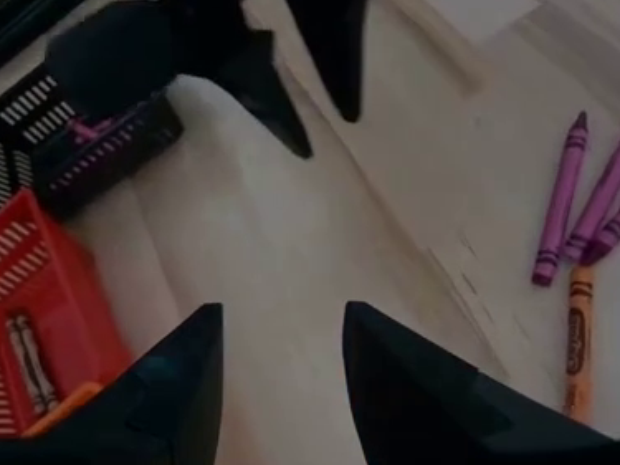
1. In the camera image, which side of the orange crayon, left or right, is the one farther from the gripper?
right
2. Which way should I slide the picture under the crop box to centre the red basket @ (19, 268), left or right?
right
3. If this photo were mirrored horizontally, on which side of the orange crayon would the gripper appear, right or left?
right
